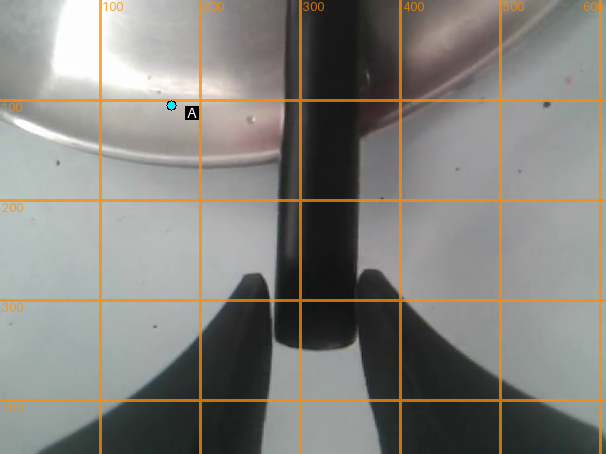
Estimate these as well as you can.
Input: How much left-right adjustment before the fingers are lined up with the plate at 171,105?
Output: 1.7 inches left
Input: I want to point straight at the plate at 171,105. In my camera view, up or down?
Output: up
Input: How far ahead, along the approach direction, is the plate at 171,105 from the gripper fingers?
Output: approx. 2.0 inches
